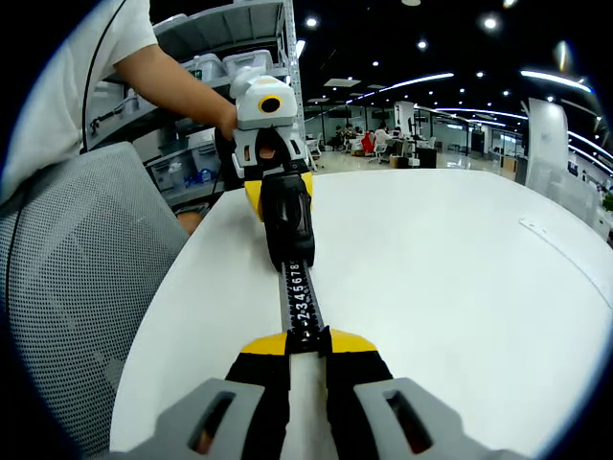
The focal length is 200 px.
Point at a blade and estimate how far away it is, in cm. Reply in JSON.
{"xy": [303, 321], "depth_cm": 12.6}
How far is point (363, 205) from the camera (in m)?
0.330
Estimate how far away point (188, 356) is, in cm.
11.0
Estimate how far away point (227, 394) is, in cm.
4.8
